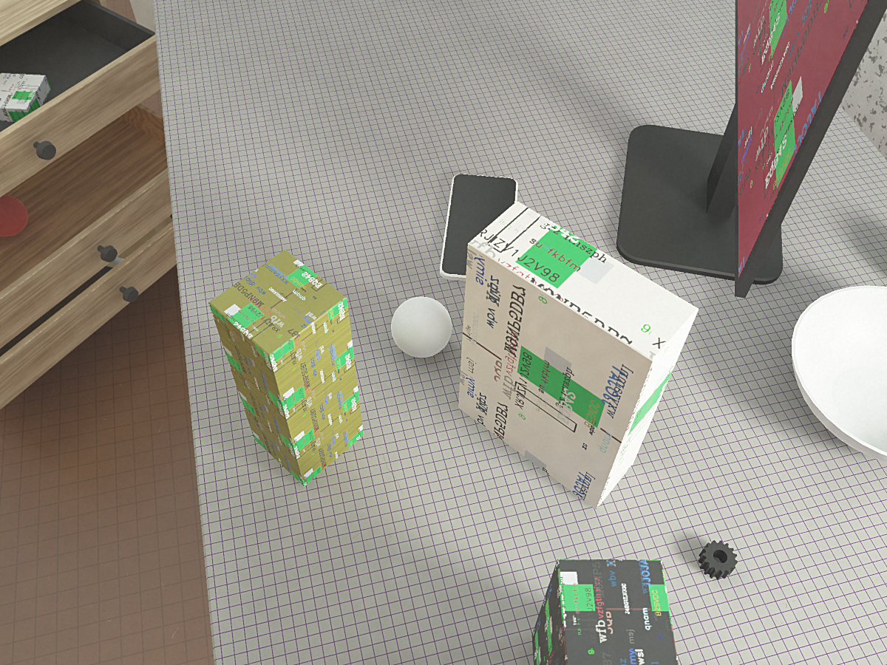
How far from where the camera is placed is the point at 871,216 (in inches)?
35.74

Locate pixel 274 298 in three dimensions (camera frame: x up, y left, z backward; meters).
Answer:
(0.024, 0.118, -0.578)

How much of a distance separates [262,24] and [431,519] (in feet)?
2.423

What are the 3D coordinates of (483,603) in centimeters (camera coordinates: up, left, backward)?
(-21.1, -3.1, -64.7)

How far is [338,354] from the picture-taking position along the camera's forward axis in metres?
0.616

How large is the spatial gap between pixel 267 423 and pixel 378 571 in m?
0.147

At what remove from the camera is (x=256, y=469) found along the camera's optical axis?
0.713m

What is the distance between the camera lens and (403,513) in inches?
27.18

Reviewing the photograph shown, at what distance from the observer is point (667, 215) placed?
2.918 feet

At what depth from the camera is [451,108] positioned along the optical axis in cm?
100.5

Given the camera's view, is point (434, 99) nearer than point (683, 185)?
No

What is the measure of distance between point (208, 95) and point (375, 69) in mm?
208

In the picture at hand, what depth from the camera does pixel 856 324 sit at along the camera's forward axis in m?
0.785

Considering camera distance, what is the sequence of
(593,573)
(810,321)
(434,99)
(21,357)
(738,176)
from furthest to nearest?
1. (21,357)
2. (434,99)
3. (810,321)
4. (738,176)
5. (593,573)

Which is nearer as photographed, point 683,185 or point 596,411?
point 596,411

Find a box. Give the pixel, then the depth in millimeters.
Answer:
[565, 349], 578 millimeters

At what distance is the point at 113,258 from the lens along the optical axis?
1345 mm

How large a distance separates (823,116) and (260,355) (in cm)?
38.9
